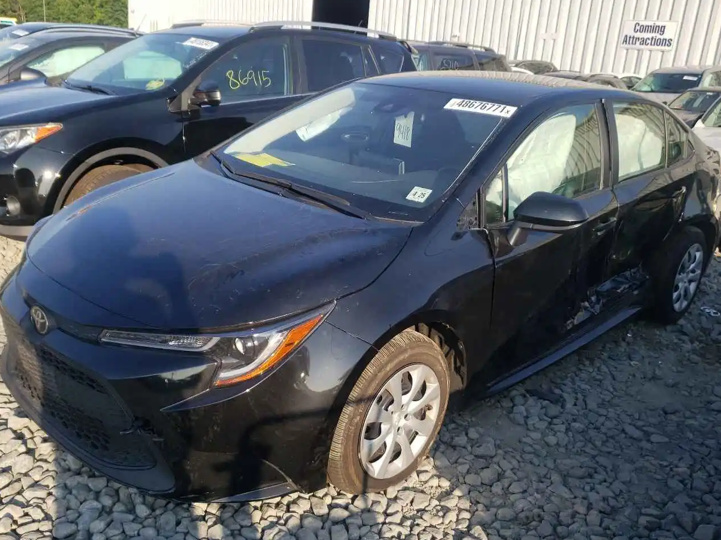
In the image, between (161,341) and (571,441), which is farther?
(571,441)

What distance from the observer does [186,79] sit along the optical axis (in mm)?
5333

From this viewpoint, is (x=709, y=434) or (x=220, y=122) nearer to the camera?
(x=709, y=434)

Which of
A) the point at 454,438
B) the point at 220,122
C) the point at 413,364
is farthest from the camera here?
the point at 220,122

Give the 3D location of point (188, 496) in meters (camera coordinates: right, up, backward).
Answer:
(-0.62, -0.82, -2.45)

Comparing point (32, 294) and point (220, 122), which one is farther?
point (220, 122)

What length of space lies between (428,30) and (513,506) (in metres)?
21.7

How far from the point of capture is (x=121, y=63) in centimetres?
587

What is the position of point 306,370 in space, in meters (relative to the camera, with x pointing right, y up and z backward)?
(-0.19, -0.36, -2.42)

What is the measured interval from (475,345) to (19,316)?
75.8 inches

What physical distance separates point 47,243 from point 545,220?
217cm

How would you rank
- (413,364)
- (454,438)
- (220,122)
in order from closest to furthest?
(413,364), (454,438), (220,122)

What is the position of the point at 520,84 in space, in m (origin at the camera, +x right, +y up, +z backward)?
(0.88, 1.02, -3.80)

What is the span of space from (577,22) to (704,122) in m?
12.5

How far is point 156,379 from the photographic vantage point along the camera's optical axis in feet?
7.58

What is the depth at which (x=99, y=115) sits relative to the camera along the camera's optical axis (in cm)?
491

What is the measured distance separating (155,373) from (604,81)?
594 inches

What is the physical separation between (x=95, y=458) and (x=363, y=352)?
1.07 meters

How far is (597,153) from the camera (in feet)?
12.4

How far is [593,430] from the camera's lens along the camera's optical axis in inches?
143

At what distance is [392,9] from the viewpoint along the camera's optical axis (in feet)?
77.2

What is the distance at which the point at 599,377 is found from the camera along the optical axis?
422 cm

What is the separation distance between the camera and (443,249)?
9.53 feet
